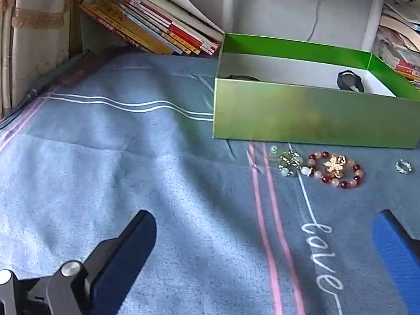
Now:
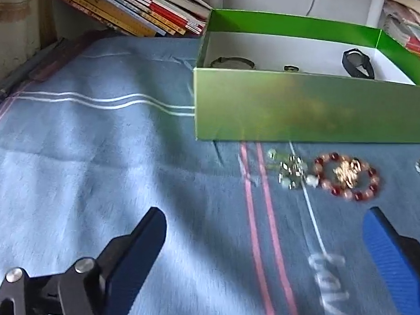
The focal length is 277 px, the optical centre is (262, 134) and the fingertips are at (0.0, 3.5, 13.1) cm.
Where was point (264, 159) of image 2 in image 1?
[268, 154]
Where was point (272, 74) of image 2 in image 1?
[279, 86]
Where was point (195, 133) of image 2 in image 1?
[212, 132]
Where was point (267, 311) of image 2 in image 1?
[269, 263]
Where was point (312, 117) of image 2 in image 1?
[309, 124]
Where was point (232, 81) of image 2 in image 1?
[246, 91]
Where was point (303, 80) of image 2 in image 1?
[304, 93]
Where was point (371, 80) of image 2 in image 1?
[360, 94]
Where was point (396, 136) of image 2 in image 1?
[380, 141]
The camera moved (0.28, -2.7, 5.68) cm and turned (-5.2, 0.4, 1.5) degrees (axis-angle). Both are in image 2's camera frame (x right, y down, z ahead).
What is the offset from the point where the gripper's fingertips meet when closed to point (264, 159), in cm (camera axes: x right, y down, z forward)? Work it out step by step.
Match in image 1: (268, 154)
Lens distortion: small
Without the rotation = (268, 154) rotated by (5.2, -0.4, -1.5) degrees = (266, 129)
Parallax in y = 129 − 159 = -30 px
Pixels from centre = 129 − 134 = -5 px
Depth = (focal length × move down − pixels from centre × move ahead) / parallax = (277 × (-2.7) − (-5) × 5.68) / (-30) = (-747.9 − (-28.4)) / (-30) = -719.5 / (-30) = 24.0 cm
Right of the camera = (x − centre x) × depth / focal length = (264 − 262) × 24.0 / 277 = 0.2 cm
Down from the camera = (y − centre y) × depth / focal length = (159 − 134) × 24.0 / 277 = 2.2 cm
From the fingertips = (right, down, depth) − fingertips = (0.2, 2.2, 24.0) − (0.0, 3.5, 13.1) = (0.2, -1.3, 10.9) cm
Between the fingers? no
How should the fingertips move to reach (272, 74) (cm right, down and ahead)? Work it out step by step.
Match in image 1: (279, 86)
Lens distortion: small
Without the rotation = (279, 86) rotated by (5.2, -0.4, -1.5) degrees = (276, 59)
Parallax in y = 59 − 74 = -15 px
Pixels from centre = 59 − 134 = -75 px
Depth = (focal length × move down − pixels from centre × move ahead) / parallax = (277 × (-2.7) − (-75) × 5.68) / (-15) = (-747.9 − (-426)) / (-15) = -321.9 / (-15) = 21.5 cm
Right of the camera = (x − centre x) × depth / focal length = (272 − 262) × 21.5 / 277 = 0.8 cm
Down from the camera = (y − centre y) × depth / focal length = (74 − 134) × 21.5 / 277 = -4.7 cm
From the fingertips = (right, down, depth) − fingertips = (0.8, -4.7, 21.5) − (0.0, 3.5, 13.1) = (0.8, -8.2, 8.4) cm
Between the fingers? no
